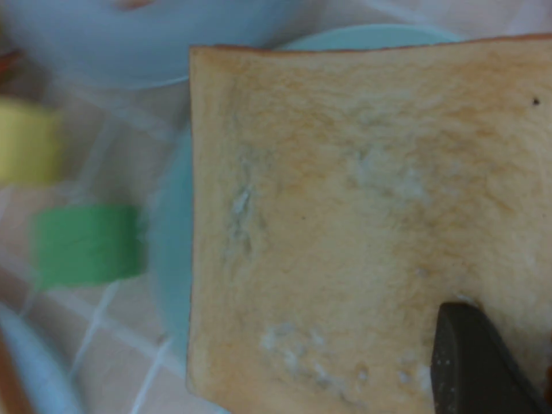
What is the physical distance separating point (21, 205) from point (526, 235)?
0.274m

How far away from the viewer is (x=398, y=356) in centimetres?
13.1

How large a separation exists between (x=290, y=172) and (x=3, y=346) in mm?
206

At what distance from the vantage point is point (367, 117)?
0.430 feet

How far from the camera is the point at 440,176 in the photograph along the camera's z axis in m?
0.122

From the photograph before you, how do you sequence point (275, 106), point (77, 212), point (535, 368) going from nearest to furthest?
point (535, 368) < point (275, 106) < point (77, 212)

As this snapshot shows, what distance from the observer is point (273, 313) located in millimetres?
149

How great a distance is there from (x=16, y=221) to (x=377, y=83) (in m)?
0.246

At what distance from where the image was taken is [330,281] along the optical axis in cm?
14.0

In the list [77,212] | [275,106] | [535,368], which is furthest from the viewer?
[77,212]

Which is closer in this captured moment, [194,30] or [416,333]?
[416,333]

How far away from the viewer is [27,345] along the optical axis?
26.9 centimetres

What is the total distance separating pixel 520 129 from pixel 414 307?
4.9 cm

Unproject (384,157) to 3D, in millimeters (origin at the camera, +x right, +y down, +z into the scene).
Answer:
(27, -12, 130)

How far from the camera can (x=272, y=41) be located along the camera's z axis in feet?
0.871

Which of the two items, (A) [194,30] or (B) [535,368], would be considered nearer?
(B) [535,368]

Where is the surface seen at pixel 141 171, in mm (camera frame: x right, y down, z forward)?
(-72, -19, 284)

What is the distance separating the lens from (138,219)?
0.267 metres

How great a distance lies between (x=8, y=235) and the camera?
0.302m

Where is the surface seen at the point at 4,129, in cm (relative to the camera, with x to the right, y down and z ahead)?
(-13.2, -3.8, 26.5)

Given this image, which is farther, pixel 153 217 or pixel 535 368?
pixel 153 217

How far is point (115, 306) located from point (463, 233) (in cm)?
20.9

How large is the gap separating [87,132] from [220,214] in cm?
17.1
